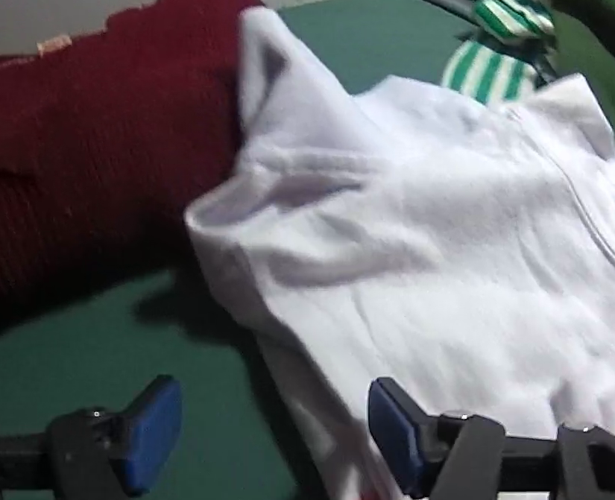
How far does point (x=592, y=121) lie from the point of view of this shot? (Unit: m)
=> Around 0.276 m
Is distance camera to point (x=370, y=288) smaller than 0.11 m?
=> No
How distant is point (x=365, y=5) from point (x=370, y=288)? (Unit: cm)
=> Around 32.1 cm
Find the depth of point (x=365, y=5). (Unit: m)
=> Around 0.445 m
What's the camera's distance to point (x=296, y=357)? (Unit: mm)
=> Around 206 mm
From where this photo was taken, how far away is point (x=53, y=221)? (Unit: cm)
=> Around 21.0 cm
